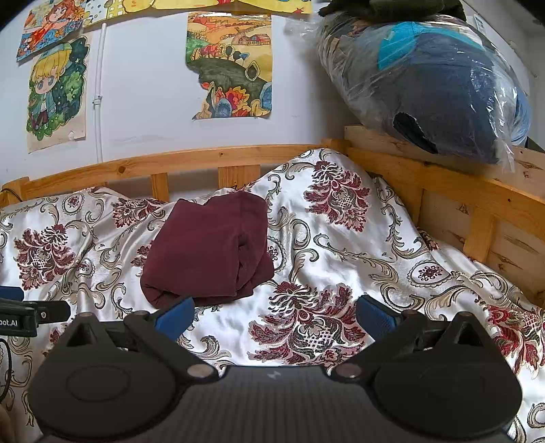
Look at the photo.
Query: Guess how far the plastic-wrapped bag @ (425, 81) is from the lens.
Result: 11.9 inches
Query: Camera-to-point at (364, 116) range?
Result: 20.8 inches
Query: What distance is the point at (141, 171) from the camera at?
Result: 23.7 inches
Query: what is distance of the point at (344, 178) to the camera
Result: 21.8 inches
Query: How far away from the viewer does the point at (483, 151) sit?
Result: 9.8 inches
